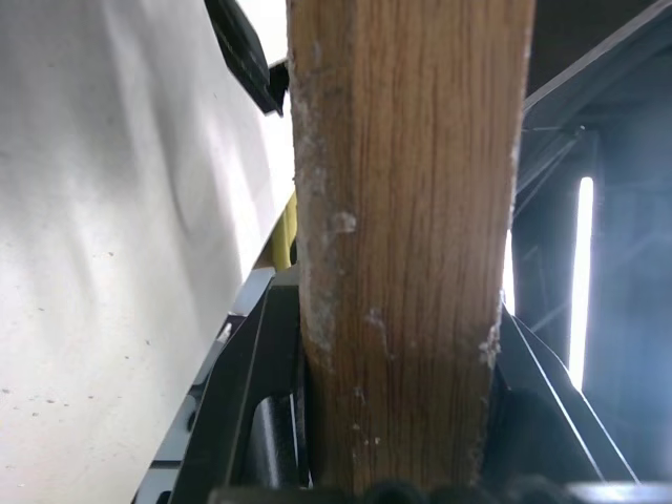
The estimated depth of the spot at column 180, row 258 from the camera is 236 millimeters.
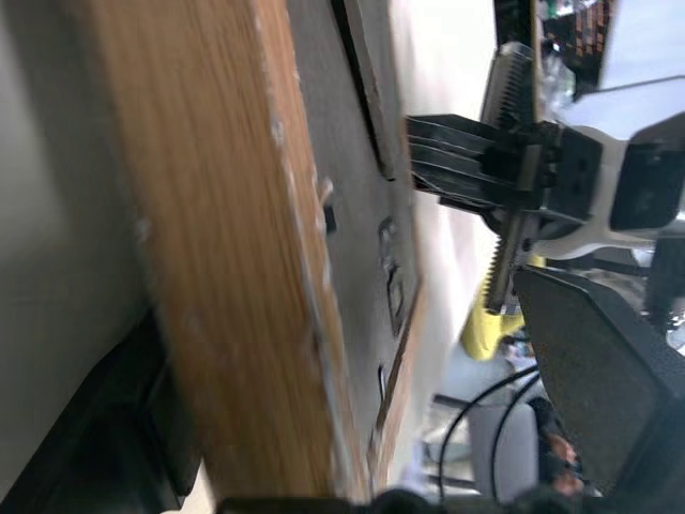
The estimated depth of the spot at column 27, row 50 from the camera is 68 millimeters.
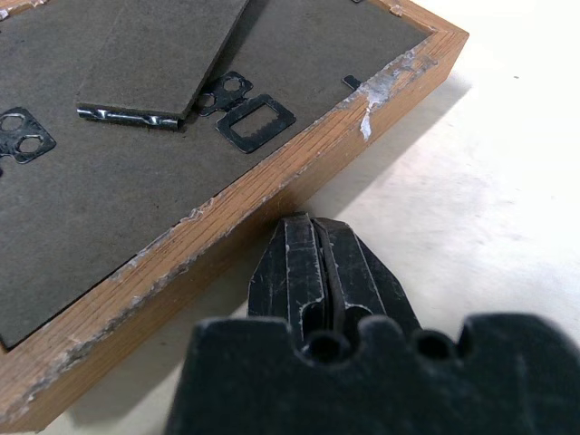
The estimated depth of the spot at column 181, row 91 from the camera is 109 millimeters.
